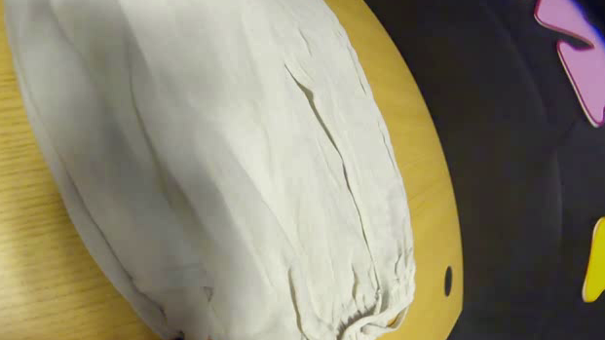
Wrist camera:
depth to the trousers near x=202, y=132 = 5.4 in
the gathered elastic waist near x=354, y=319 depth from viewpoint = 8.0 in
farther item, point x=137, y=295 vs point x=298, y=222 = point x=298, y=222
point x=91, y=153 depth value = 4.0 in
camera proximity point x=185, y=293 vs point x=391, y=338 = point x=185, y=293
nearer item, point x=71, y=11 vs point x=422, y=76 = point x=71, y=11
